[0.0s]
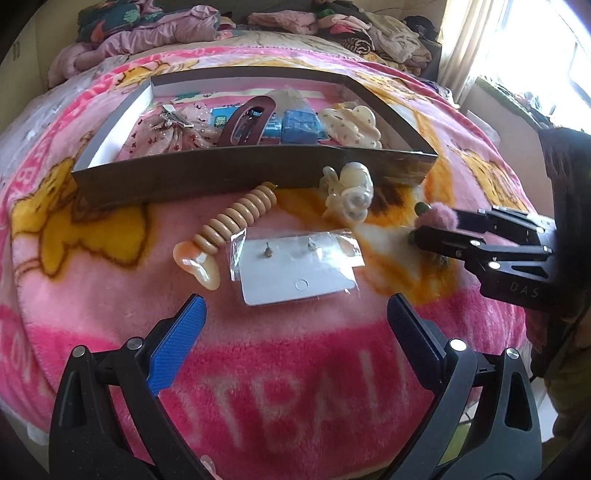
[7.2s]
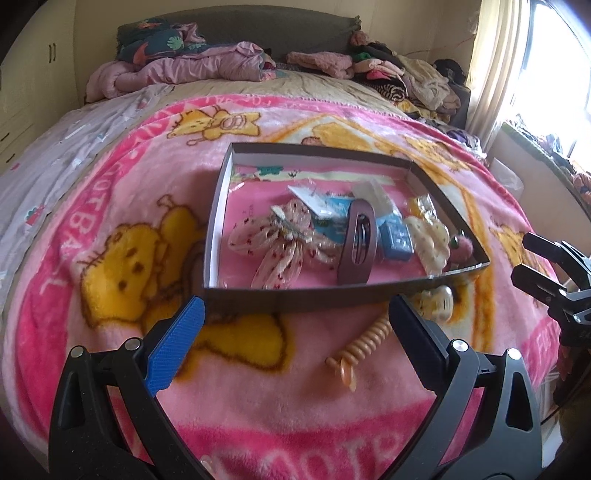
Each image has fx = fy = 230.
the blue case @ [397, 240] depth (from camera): 212 mm.
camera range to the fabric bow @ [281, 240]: 190 mm.
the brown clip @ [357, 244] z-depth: 208 mm.
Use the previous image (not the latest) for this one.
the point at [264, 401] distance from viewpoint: 94 mm.
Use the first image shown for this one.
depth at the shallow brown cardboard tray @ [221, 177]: 139 mm.
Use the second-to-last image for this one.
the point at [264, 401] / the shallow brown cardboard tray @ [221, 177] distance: 135 mm.
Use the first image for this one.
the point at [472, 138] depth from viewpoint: 345 mm.
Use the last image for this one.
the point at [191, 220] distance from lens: 228 mm.
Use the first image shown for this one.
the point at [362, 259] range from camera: 150 mm.
